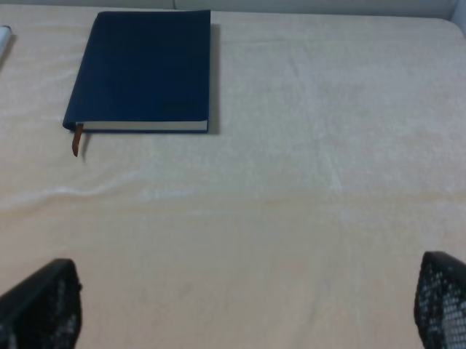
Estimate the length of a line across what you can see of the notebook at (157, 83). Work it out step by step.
Physical size ~ 15.6 cm
Edges: (75, 83), (209, 83)
Size in pixels = 209 - 75 = 134 px
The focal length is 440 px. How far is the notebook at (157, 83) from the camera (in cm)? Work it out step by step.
Depth = focal length * physical size / size in pixels = 440 * 15.6 / 134 = 51.2 cm
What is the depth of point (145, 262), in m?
0.395
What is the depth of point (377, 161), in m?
0.475
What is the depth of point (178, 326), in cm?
36.1
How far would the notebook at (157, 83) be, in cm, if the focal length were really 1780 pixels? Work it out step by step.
Depth = focal length * physical size / size in pixels = 1780 * 15.6 / 134 = 207.2 cm
